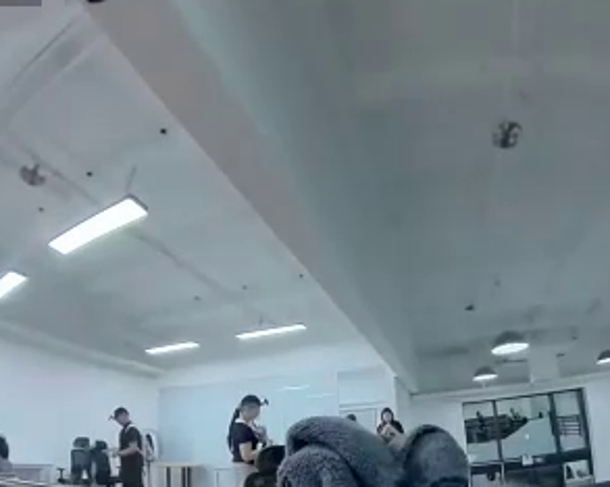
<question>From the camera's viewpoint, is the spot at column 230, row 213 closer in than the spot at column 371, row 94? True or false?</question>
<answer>false</answer>
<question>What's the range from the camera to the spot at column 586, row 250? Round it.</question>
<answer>316 cm</answer>
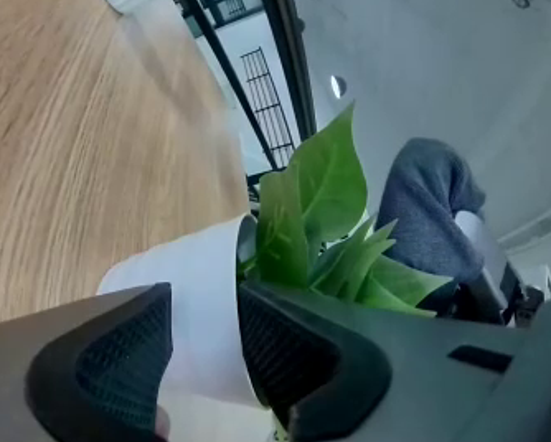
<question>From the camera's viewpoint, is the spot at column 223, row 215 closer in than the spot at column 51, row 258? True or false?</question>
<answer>false</answer>
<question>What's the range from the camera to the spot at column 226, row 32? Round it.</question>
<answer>603 cm</answer>
